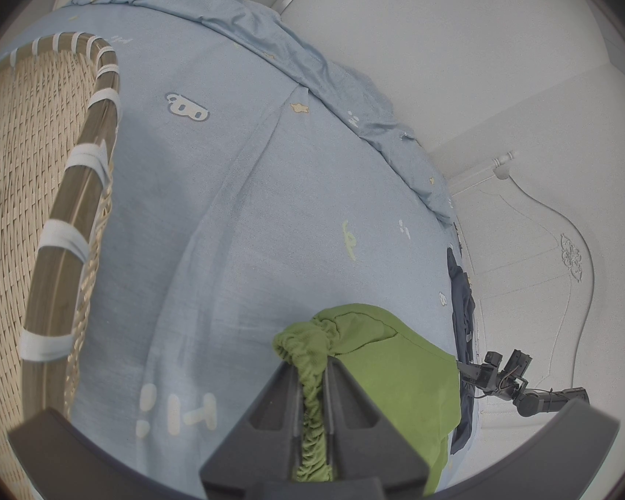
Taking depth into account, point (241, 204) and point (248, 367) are 12.5cm apart.
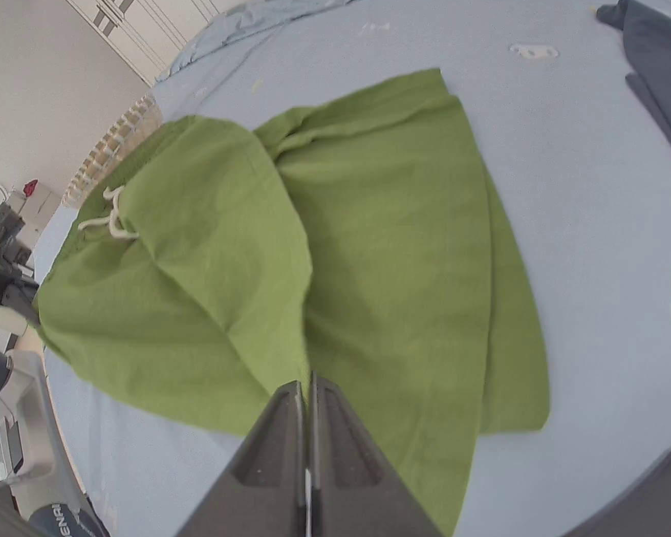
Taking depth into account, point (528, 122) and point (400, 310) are 17.1cm apart.
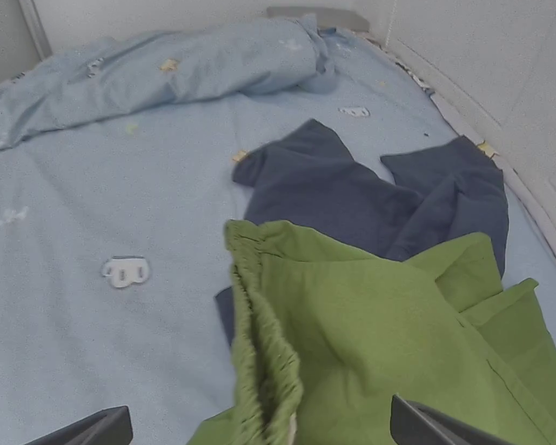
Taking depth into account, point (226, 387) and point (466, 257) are 23.8cm apart.
